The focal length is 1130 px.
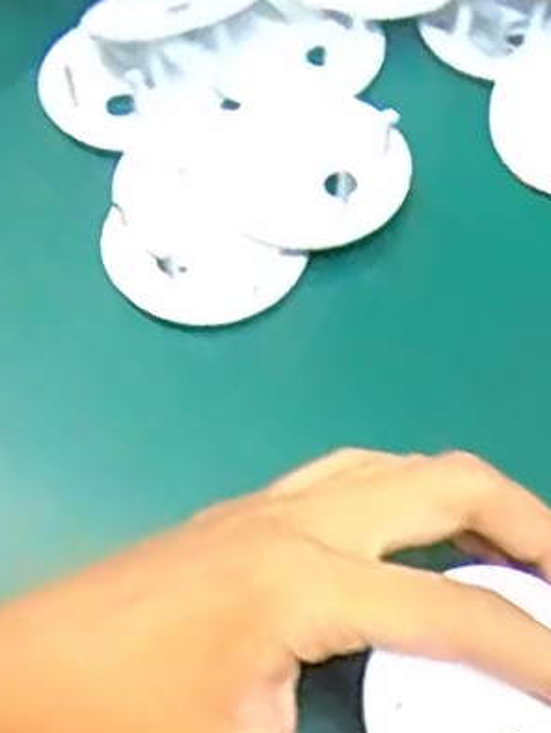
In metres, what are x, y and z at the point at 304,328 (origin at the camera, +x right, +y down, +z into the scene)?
(0.009, -0.011, 0.353)

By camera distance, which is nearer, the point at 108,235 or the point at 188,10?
the point at 108,235

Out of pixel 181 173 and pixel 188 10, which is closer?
pixel 181 173

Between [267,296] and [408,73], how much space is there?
0.098 metres

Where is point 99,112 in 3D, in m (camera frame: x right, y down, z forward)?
(-0.057, -0.081, 0.381)

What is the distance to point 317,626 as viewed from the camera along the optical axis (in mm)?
236

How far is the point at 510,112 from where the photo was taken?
1.237 ft

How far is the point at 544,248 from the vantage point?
359 mm

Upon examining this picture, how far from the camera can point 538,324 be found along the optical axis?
13.94 inches

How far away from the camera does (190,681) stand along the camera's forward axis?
0.234 m

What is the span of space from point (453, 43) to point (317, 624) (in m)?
0.230

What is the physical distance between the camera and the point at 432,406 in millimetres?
352

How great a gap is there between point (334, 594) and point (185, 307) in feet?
0.439

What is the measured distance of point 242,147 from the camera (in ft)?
1.236

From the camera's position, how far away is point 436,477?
0.260m

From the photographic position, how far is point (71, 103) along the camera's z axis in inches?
14.90

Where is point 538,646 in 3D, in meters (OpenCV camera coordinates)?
(0.058, 0.061, 0.243)

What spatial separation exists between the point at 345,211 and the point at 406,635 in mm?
160

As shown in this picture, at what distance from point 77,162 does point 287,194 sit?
0.068m

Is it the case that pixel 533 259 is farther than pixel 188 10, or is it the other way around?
pixel 188 10

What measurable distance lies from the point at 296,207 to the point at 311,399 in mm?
61
